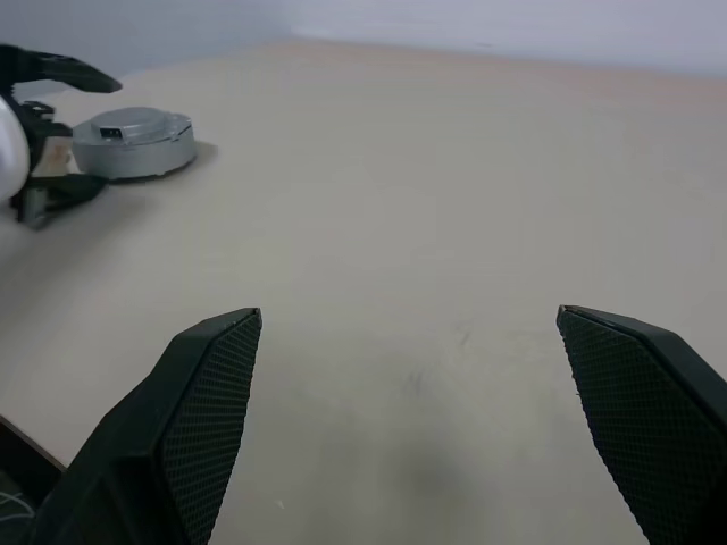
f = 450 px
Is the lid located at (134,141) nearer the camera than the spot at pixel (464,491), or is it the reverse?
The spot at pixel (464,491) is the nearer one.
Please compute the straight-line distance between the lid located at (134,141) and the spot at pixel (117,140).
About 0.011 meters, straight-line.
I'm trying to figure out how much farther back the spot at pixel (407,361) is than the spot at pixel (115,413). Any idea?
by 0.120 meters
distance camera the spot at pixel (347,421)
Close to 0.158 meters.
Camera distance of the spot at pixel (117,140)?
Maybe 0.320 meters.
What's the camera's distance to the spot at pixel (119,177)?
Roughly 0.337 meters from the viewpoint.
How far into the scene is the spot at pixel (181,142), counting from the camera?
The spot at pixel (181,142) sits about 0.346 meters away.
